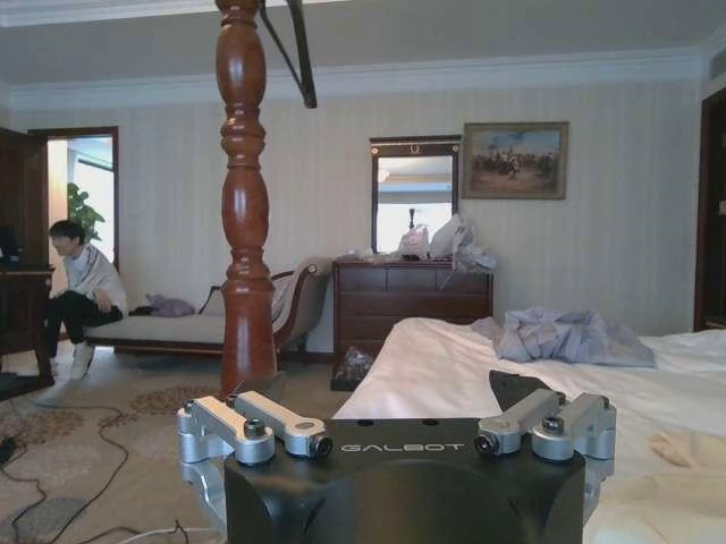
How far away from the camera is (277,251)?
389.6 centimetres

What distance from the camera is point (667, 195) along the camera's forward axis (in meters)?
3.42

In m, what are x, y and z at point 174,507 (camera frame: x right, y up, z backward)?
(-0.677, -0.813, -1.560)

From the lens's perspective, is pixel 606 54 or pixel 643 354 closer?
pixel 643 354

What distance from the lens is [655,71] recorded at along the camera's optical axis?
3410 millimetres

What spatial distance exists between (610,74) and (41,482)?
4335mm

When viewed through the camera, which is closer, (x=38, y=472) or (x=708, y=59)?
(x=38, y=472)

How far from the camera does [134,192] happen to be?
13.382 feet

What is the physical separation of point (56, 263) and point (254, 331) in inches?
181.59

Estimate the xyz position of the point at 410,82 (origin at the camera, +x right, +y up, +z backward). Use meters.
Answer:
(0.366, 1.619, -3.691)

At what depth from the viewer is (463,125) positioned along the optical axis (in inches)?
143.25

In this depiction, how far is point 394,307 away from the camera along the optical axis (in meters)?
3.28

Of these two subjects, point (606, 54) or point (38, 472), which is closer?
point (38, 472)

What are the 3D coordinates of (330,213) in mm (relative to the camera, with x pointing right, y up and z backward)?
(-300, 543, -3819)

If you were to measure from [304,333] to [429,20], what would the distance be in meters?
2.44

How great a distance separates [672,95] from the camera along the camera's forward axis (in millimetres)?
3395

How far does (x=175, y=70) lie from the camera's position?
3826 millimetres

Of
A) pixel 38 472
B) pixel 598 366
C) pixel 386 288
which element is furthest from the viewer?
pixel 386 288

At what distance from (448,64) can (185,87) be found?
2.32m

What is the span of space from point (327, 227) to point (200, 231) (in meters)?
1.17

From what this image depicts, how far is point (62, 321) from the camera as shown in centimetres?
320.1

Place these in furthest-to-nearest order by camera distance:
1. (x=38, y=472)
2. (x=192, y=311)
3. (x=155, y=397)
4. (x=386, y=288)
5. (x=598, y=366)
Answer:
(x=192, y=311), (x=386, y=288), (x=155, y=397), (x=38, y=472), (x=598, y=366)

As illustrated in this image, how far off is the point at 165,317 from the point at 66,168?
2.25 m
